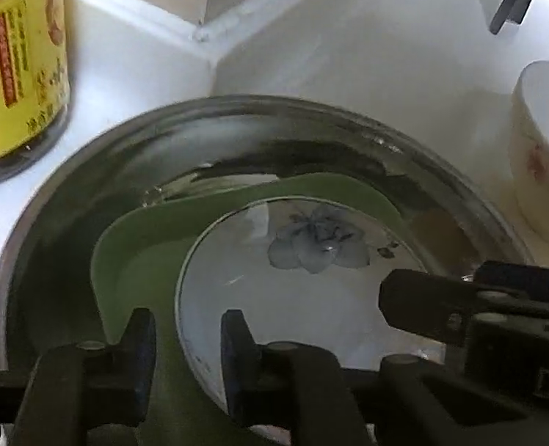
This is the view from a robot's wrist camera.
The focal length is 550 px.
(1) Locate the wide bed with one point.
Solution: no wide bed in view
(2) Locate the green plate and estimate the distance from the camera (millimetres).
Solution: (133, 260), 207 mm
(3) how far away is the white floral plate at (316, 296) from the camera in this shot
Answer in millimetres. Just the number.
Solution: 218
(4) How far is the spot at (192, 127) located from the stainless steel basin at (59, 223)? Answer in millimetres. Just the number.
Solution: 70
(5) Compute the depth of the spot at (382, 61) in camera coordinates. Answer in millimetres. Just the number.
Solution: 358
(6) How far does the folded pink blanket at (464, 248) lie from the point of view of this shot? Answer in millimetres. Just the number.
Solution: not in frame
